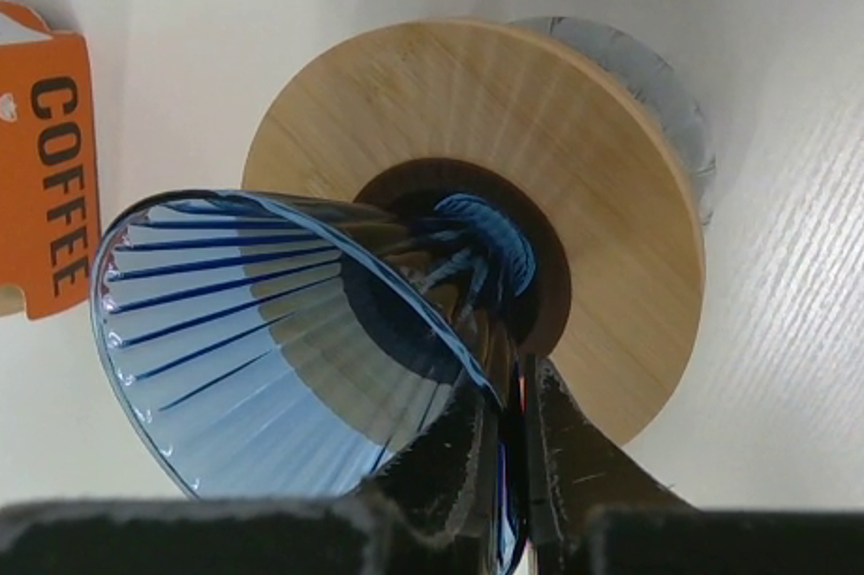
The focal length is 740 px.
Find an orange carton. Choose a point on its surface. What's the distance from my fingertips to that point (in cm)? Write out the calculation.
Where the fingertips would meet: pixel (515, 367), depth ≈ 14.9 cm
Orange carton: pixel (6, 196), depth ≈ 29.5 cm
Ahead = object depth - fingertip depth = 29.5 - 14.9 = 14.6 cm
Right of the fingertips ≈ -20.8 cm
Down from the fingertips ≈ -5.3 cm
Total distance = √(ahead² + right² + down²) = √(14.6² + (-20.8)² + (-5.3)²) = 26.0 cm
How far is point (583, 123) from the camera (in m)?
0.157
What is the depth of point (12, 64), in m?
0.283
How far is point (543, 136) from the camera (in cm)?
16.0
